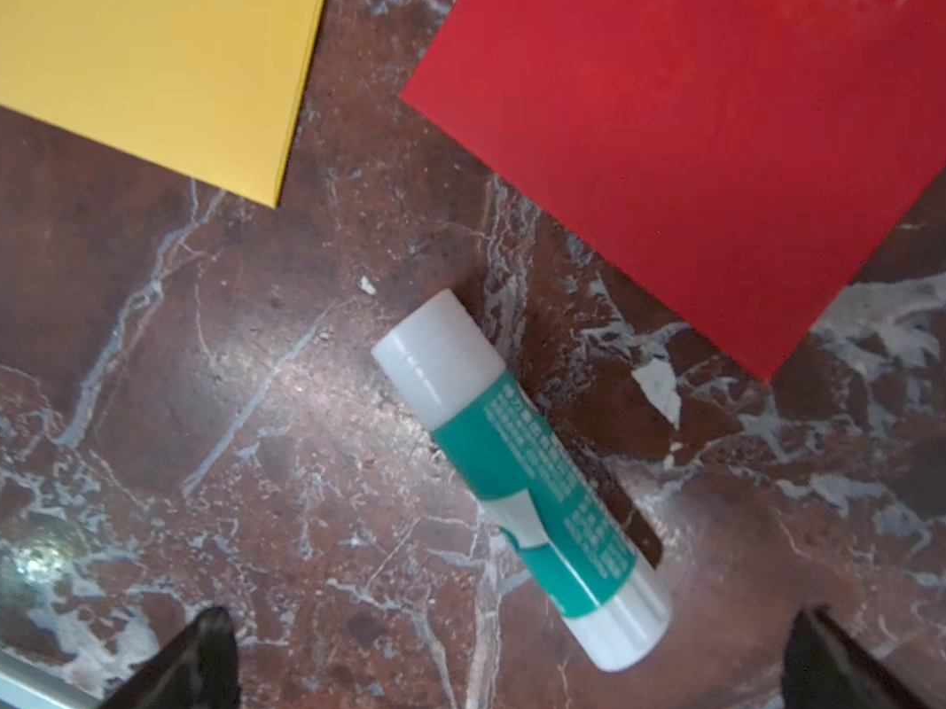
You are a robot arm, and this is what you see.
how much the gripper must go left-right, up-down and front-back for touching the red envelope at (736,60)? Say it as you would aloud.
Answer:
Five centimetres to the right, seven centimetres up, eight centimetres forward
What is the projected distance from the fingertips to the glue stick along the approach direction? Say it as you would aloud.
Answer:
Four centimetres
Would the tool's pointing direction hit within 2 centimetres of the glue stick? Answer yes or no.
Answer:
Yes
